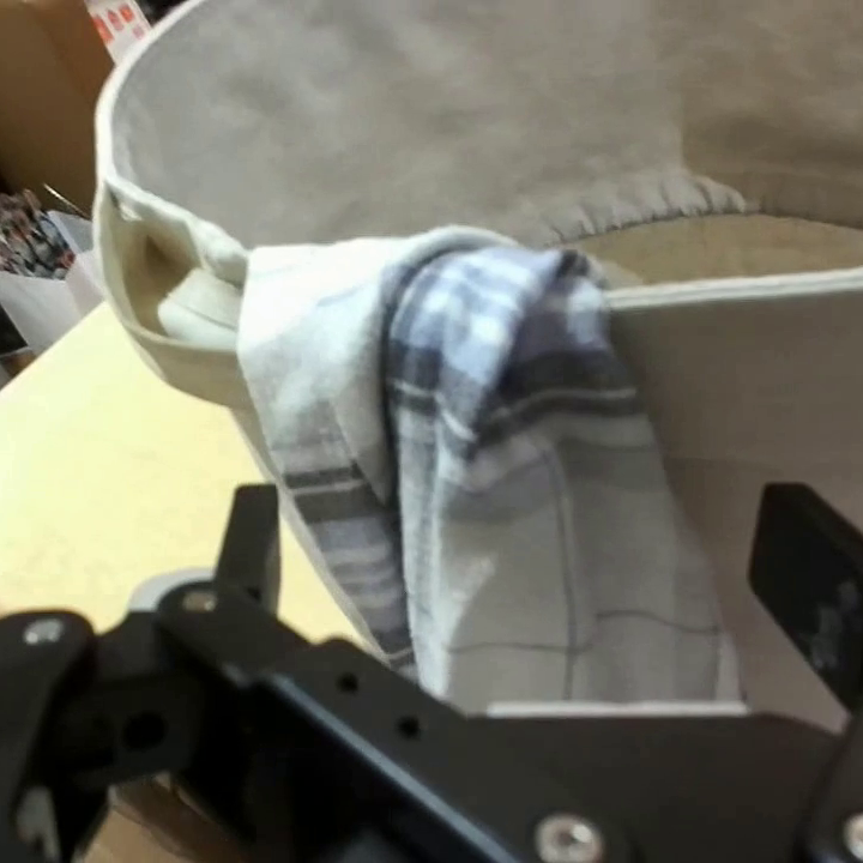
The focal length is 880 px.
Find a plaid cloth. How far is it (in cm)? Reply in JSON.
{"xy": [456, 427], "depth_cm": 17.6}
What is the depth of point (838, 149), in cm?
47.3
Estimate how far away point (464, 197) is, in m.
0.483
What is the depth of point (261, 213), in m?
0.407
